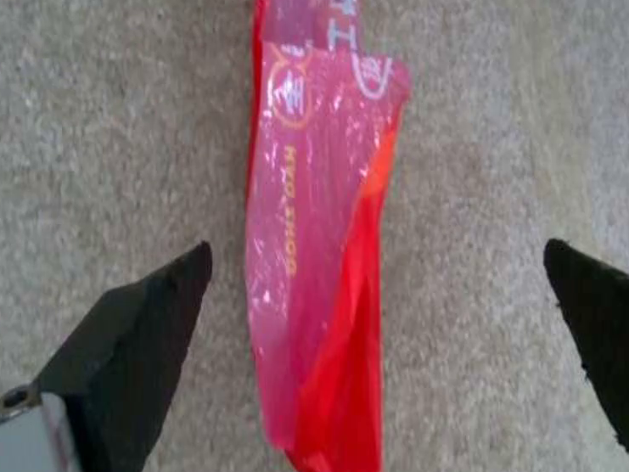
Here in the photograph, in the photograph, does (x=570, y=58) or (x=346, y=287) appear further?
(x=570, y=58)

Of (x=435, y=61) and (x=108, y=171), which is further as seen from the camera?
(x=435, y=61)

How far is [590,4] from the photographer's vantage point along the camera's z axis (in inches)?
10.24

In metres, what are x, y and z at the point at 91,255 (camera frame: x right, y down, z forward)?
(-0.077, 0.005, 0.150)

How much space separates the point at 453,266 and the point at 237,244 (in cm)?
10.5

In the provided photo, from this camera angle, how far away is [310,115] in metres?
0.143

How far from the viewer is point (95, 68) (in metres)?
0.157

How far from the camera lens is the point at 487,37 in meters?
0.225

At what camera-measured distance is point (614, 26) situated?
267 mm

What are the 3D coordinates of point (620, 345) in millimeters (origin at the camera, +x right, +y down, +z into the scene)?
(69, 18, 87)

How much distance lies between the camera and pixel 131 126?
159 millimetres

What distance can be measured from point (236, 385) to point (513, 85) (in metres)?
0.190

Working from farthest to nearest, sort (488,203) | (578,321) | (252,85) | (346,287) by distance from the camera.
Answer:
(488,203)
(252,85)
(346,287)
(578,321)

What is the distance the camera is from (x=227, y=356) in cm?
16.1

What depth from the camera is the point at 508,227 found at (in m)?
0.216

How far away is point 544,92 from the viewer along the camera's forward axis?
0.236m

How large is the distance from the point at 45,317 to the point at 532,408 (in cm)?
22.0

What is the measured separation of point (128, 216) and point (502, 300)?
0.579 feet

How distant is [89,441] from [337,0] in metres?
0.155

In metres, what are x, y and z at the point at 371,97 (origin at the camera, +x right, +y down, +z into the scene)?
(0.020, -0.036, 0.146)

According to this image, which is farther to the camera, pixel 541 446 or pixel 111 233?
pixel 541 446

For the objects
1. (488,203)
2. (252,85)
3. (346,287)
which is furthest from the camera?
(488,203)

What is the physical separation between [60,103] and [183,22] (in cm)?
4.9
